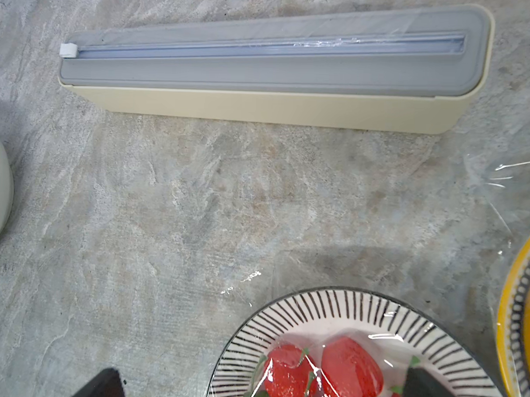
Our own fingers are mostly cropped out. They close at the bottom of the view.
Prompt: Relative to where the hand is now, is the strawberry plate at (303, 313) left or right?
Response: The strawberry plate at (303, 313)? right.

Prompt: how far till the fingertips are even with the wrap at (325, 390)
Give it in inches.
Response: It's 2.6 in.

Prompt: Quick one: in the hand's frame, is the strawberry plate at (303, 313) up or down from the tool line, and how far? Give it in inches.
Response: The TCP, moving up or down in gripper coordinates to center on the strawberry plate at (303, 313), needs to go 2.8 in down.

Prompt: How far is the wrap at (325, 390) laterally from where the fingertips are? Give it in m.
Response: 0.037 m to the right to line up with the wrap at (325, 390).

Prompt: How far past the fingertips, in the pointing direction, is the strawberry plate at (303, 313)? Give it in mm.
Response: 106 mm more.

